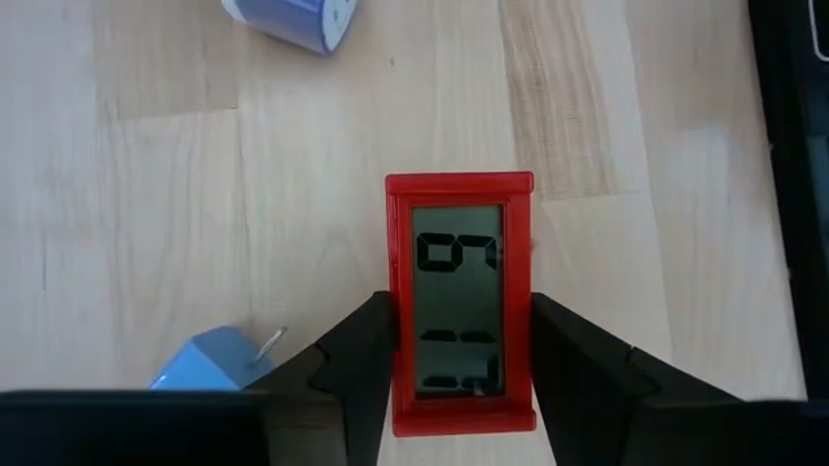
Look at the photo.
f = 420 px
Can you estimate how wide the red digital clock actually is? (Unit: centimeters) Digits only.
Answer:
3.1
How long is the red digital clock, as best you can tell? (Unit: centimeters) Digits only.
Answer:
6.1
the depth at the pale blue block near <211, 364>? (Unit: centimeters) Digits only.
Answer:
11.4
